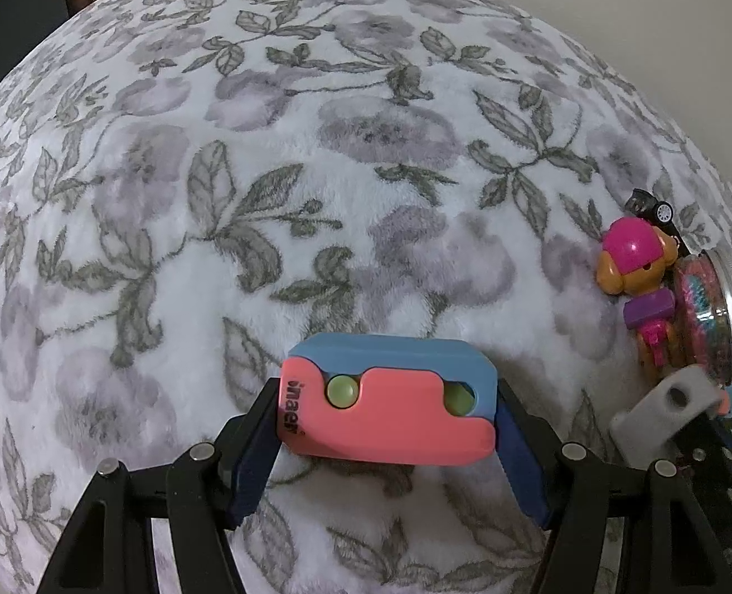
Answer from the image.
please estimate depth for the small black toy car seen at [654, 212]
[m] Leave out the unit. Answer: 0.135
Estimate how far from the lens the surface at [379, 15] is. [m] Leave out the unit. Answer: 0.208
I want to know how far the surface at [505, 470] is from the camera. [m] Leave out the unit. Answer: 0.089
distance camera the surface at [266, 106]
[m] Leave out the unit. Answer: 0.164
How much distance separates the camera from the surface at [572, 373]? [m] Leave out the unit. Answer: 0.134
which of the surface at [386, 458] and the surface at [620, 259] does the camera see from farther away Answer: surface at [620, 259]
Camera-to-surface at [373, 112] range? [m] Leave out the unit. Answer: 0.168
